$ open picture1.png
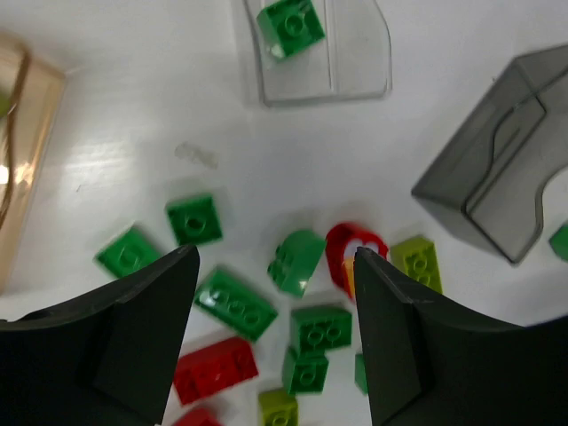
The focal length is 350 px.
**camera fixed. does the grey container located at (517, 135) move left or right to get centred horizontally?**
left

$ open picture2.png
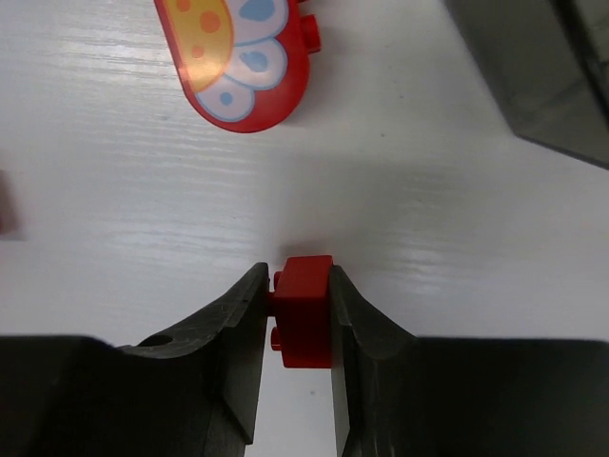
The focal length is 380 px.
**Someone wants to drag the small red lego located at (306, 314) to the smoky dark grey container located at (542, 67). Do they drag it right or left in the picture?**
right

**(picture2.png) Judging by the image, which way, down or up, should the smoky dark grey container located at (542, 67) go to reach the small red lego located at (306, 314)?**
down

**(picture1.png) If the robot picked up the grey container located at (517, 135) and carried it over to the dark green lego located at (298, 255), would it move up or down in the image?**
down

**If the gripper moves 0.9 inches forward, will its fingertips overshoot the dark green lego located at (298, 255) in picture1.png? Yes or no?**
no

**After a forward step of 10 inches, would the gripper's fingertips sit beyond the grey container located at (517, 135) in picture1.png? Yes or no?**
yes

